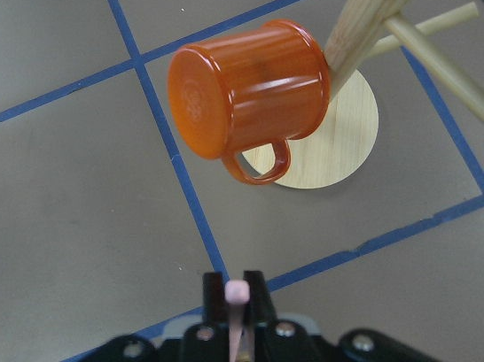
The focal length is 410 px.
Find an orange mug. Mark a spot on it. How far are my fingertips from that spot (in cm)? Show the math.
Where the fingertips would meet: pixel (232, 297), depth ≈ 16.0 cm
Orange mug: pixel (250, 89), depth ≈ 21.2 cm
Forward = object depth - fingertip depth = 21.2 - 16.0 = 5.2 cm
Right of the fingertips ≈ 1.3 cm
Down from the fingertips ≈ -8.8 cm
Distance = sqrt(forward^2 + right^2 + down^2) = sqrt(5.2^2 + 1.3^2 + (-8.8)^2) = 10.3 cm
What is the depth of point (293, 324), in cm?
11.6
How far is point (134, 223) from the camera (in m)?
0.376
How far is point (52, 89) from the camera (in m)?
0.406
